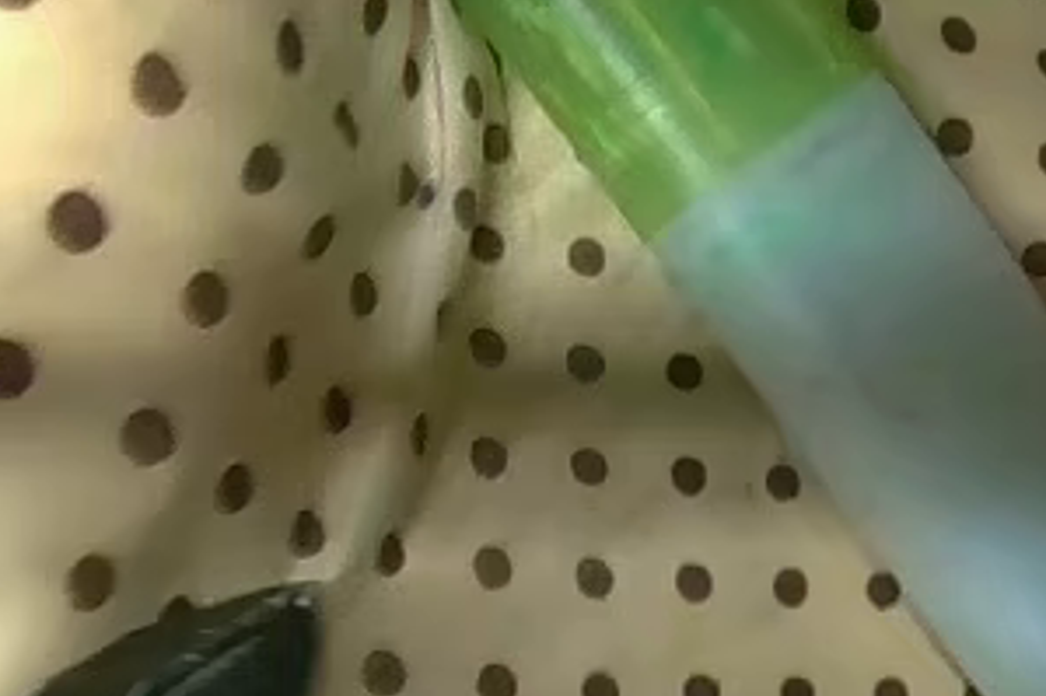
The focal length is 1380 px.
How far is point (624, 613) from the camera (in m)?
0.12
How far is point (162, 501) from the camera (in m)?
0.09
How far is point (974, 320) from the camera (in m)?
0.11
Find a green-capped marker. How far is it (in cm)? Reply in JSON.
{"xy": [834, 306], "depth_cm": 11.3}
